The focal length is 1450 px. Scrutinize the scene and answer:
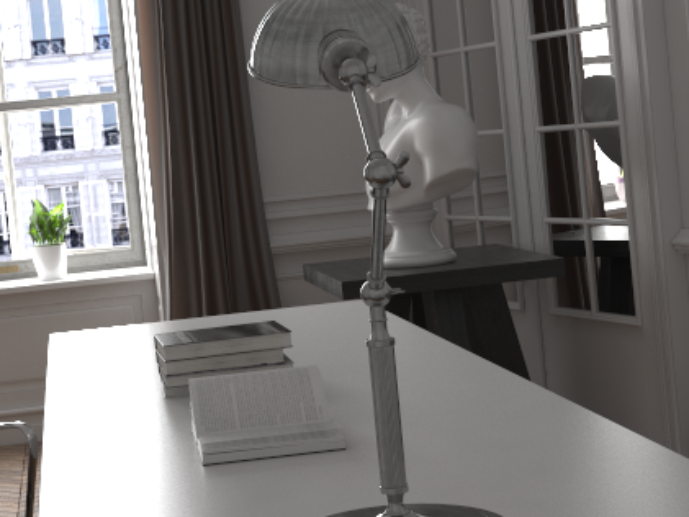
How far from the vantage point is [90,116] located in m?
9.39

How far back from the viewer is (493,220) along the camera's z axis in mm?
5641

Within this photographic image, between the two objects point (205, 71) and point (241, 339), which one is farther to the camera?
point (205, 71)

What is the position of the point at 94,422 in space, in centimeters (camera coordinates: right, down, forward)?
(-46, 30, 267)

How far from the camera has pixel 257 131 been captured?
239 inches

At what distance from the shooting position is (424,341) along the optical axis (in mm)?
3314

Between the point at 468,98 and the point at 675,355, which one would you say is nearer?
the point at 675,355

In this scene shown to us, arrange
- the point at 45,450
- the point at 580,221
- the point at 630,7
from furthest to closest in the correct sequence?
the point at 580,221
the point at 630,7
the point at 45,450

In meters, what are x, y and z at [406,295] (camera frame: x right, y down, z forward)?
(0.21, 0.13, 5.09)

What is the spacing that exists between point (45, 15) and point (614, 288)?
17.7 feet

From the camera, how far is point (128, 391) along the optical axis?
9.75 feet

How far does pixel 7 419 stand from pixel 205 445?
422 cm

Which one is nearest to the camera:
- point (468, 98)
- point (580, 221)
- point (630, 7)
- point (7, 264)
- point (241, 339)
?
point (241, 339)

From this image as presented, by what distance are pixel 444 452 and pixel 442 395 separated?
45 centimetres

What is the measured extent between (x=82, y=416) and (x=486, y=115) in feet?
10.4

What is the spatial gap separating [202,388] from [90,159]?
23.5ft

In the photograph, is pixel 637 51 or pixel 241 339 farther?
pixel 637 51

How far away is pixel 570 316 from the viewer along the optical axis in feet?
17.3

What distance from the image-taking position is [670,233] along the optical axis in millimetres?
4753

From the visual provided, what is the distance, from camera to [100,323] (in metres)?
6.34

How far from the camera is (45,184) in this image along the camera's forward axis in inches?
369

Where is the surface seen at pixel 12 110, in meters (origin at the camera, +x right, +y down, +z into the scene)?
(-1.52, -0.68, 6.50)

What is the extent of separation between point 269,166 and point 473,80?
3.19 ft
